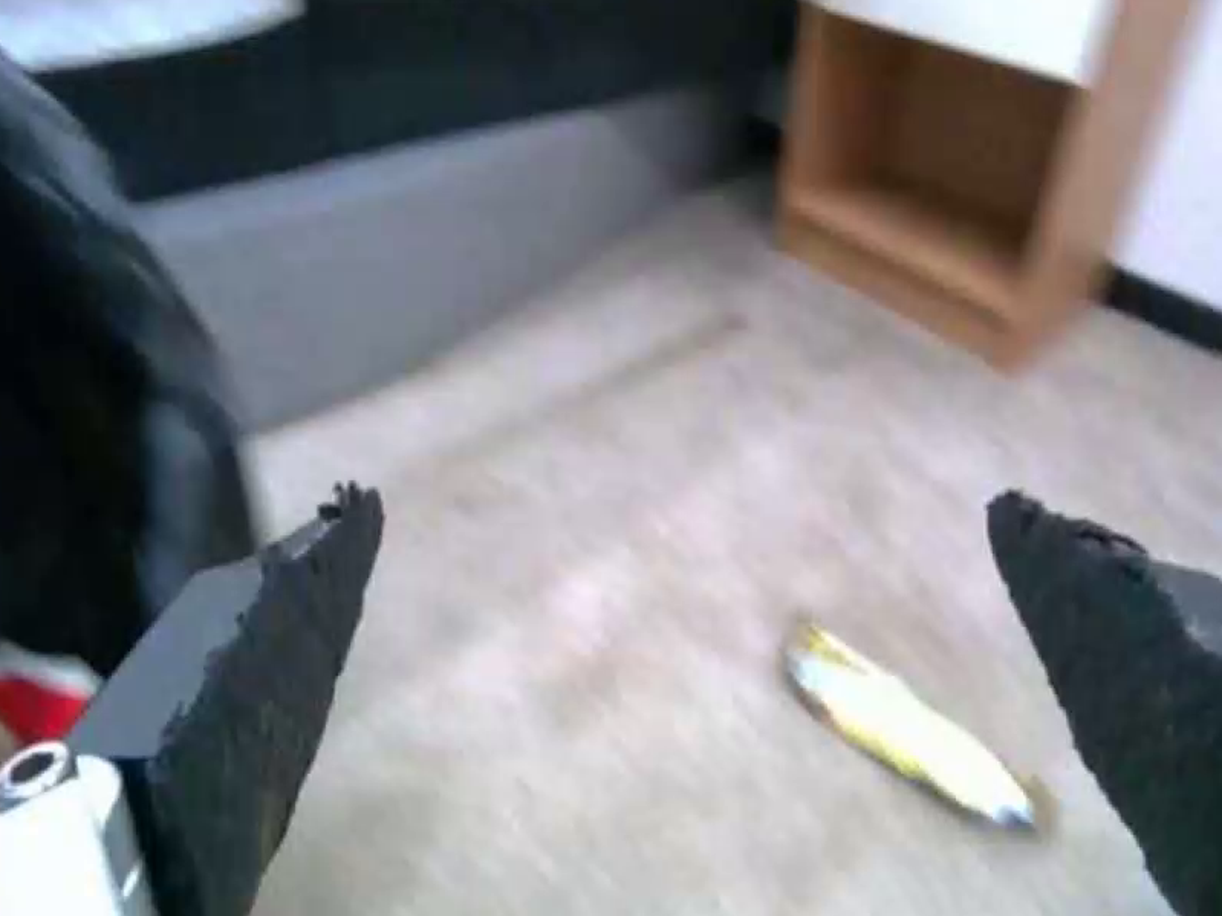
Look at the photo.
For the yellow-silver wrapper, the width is 0.054 meters.
